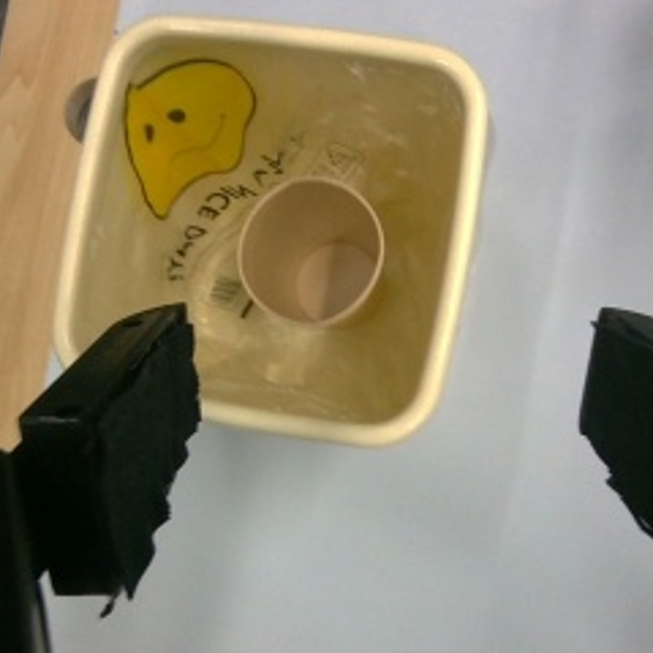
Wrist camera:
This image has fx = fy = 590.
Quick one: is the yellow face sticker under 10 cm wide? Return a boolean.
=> True
